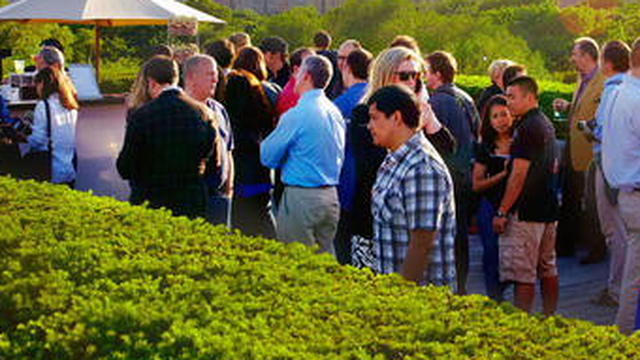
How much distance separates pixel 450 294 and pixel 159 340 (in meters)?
1.16

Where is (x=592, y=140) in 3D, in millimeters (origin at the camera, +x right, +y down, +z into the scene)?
(2396, -345, 8435)

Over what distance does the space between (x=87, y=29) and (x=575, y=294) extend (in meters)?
75.9

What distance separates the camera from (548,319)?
3.36 metres

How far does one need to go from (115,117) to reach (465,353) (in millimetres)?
9735

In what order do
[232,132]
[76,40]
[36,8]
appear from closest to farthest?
[232,132] < [36,8] < [76,40]

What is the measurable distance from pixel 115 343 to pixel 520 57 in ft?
148

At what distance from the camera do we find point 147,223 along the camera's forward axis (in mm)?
4907

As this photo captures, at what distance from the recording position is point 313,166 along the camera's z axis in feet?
20.8

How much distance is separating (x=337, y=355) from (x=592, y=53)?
5999 mm

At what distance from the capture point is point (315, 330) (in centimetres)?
320

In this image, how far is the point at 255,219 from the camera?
324 inches

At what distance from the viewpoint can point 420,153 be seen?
475 cm

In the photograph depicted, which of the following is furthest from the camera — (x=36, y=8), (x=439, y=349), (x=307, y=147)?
(x=36, y=8)

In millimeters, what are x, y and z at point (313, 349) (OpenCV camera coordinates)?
(-18, 516, 3028)

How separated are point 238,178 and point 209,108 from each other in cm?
103

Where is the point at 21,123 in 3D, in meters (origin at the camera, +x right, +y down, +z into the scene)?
(-2.53, -0.49, 8.48)

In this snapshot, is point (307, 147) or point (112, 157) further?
point (112, 157)

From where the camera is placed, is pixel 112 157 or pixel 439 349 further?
pixel 112 157

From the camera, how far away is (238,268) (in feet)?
13.3

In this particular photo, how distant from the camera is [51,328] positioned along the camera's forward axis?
11.1ft

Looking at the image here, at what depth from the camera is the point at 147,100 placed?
6.85 m

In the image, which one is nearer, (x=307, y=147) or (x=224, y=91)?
(x=307, y=147)
